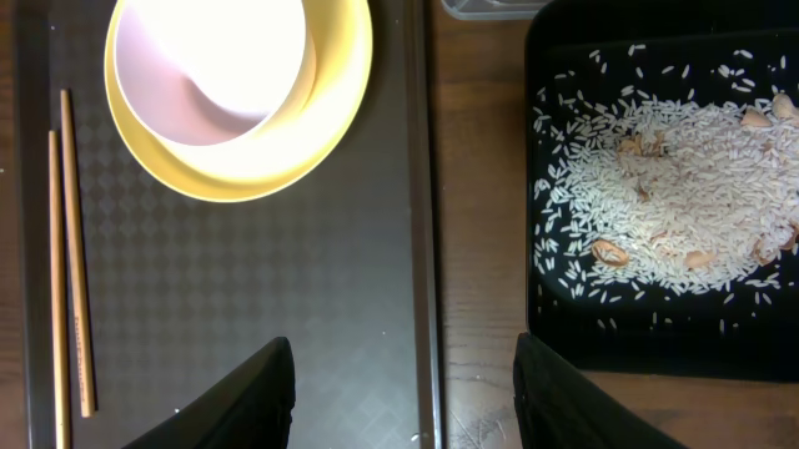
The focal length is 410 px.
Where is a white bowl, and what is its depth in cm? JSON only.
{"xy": [206, 56], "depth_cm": 27.5}
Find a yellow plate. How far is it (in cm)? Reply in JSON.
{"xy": [335, 136], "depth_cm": 25.3}
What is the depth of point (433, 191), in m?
0.249
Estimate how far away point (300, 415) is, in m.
0.265
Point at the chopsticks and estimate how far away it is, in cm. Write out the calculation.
Location: (76, 251)
Edge pixels: (62, 90), (89, 417)
Apparent size = √((89 - 62)² + (417 - 90)²) = 328 px
Real size ≈ 24.2 cm
Depth = focal length × real size / apparent size = 410 × 24.2 / 328 = 30.2 cm
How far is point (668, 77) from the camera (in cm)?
22.1
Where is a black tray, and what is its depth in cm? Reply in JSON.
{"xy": [649, 337], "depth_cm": 22.5}
